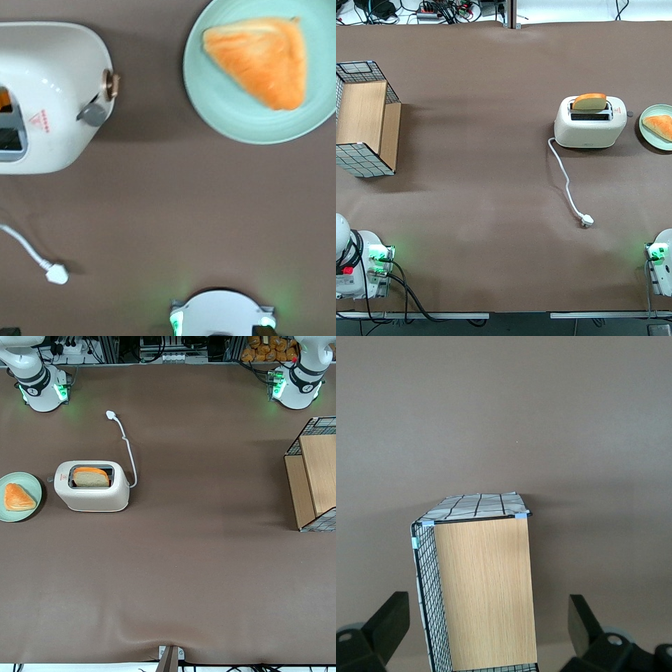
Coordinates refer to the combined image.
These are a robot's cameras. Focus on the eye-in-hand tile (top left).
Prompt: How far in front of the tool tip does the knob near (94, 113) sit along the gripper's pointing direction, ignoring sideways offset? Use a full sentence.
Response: Counting only the direction the gripper points, the knob near (94, 113) is ahead of the jaw tips by 24.5 centimetres.

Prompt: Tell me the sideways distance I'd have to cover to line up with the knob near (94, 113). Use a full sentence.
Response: Relative to the jaws, the side-to-side position of the knob near (94, 113) is 6.1 centimetres left.

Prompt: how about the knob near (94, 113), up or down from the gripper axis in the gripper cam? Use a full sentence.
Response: In the camera picture, the vertical way to aim at the knob near (94, 113) is up.

